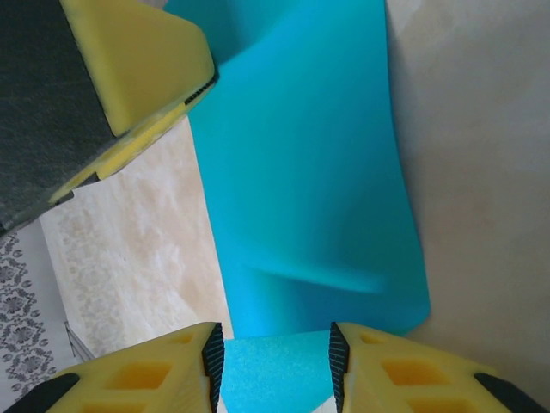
Please tell me the depth of the spot at (375, 314) as seen from the camera. Tell me briefly.
Answer:
0.097 m or so.
Is the distance from the camera to the spot at (144, 23) greater than the distance to the sheet at pixel (309, 172)? True or false?
Answer:
false
Say whether the spot at (286, 172) is located less than 0.05 m from the camera that shot this. True or false?
Answer:
false
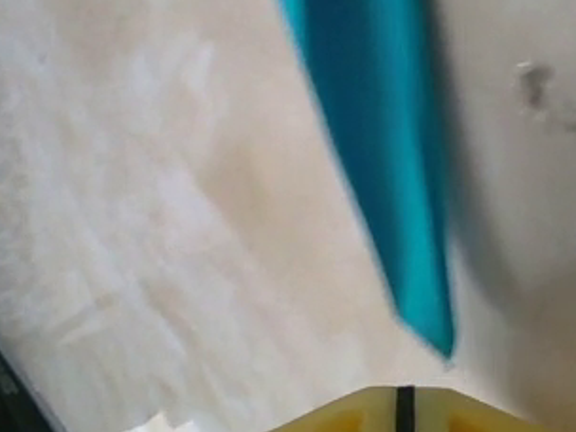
Please tell me the depth of the paper at pixel (357, 4) as seen from the camera. Tell me briefly.
Answer:
0.090 m or so.
Is the distance from the camera to the spot at (283, 175) greater than the distance to the spot at (417, 107)? True or false?
Answer:
true
Say whether the spot at (378, 143) is located less than 0.2 m from the camera that shot this. True or false?
Answer:
true
